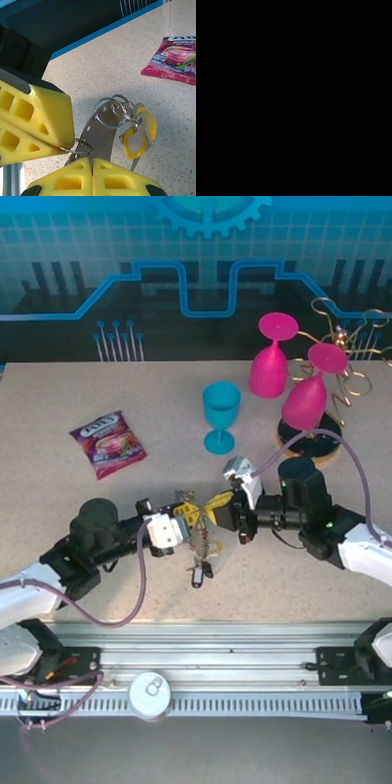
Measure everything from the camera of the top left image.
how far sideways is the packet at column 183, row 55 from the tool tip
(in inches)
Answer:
7.8 in right
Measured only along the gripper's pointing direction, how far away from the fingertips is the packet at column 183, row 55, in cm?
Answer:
30.6 cm
